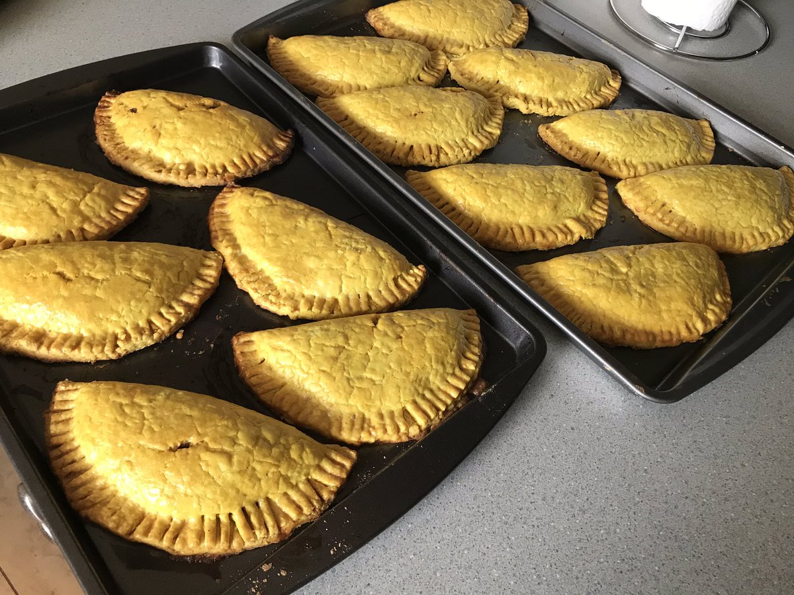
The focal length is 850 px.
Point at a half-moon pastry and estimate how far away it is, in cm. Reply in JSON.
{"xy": [187, 467], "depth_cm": 41.6}
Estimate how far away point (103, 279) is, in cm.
48.3
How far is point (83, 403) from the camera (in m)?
0.435
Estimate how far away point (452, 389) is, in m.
0.471
